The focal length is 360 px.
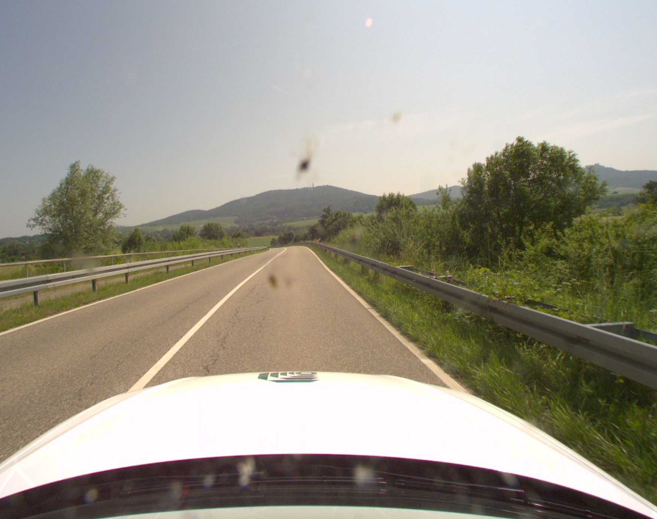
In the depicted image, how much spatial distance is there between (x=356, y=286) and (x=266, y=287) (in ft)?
8.19

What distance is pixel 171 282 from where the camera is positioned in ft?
38.4

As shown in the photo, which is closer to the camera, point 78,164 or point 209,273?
point 209,273

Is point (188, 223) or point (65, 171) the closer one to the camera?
point (65, 171)

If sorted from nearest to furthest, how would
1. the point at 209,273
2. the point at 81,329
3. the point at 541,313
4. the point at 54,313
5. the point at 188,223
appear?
the point at 541,313
the point at 81,329
the point at 54,313
the point at 209,273
the point at 188,223

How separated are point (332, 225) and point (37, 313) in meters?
44.5

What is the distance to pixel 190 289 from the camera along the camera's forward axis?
32.9ft

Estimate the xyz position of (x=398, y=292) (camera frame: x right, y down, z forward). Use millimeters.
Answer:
(1400, 663, 7797)

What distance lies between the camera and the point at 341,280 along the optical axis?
11.5 m

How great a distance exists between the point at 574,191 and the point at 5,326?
14522 millimetres

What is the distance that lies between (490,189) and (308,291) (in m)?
6.93

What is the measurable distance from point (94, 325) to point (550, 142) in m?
14.0

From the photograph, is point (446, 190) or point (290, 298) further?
point (446, 190)

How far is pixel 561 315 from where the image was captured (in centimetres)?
351

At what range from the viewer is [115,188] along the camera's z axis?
26.0 meters

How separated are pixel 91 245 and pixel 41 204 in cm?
506

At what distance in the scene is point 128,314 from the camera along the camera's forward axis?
664 cm

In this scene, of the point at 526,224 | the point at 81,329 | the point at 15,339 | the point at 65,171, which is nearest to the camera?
the point at 15,339

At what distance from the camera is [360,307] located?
7384 millimetres

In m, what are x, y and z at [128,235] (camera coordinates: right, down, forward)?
(-17.26, -2.01, 29.12)

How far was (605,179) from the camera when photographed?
12.4m

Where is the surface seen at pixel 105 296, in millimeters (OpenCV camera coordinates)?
(-5920, 968, 8965)

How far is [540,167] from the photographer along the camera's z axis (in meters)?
12.8
